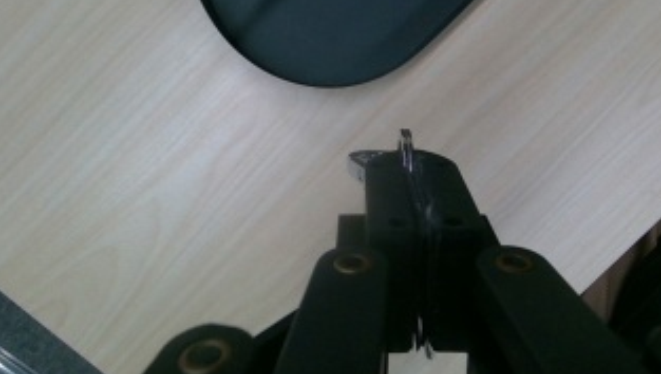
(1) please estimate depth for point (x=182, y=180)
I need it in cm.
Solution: 29.7 centimetres
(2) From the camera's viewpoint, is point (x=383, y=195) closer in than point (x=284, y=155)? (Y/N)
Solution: Y
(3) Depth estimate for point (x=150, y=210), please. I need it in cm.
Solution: 30.1 centimetres
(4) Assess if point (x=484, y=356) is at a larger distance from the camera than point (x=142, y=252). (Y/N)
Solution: N
